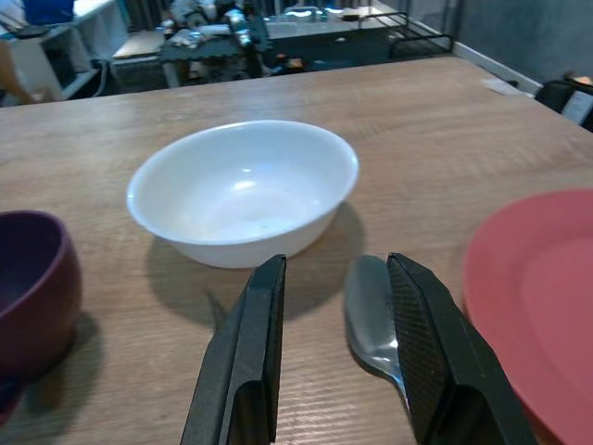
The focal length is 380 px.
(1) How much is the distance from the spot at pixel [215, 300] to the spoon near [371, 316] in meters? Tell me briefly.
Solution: 0.10 meters
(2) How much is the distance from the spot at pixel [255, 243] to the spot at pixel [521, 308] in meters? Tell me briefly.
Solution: 0.15 meters
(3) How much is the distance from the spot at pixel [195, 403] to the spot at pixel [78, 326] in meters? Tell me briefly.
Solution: 0.20 meters
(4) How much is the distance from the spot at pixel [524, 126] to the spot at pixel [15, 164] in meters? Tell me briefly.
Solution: 0.54 meters
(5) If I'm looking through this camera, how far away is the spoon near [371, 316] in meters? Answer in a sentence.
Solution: It's 0.19 meters away.
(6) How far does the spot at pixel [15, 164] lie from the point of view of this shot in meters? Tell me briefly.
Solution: 0.41 meters or so.
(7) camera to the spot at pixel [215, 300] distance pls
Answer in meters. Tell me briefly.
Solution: 0.23 meters or so.
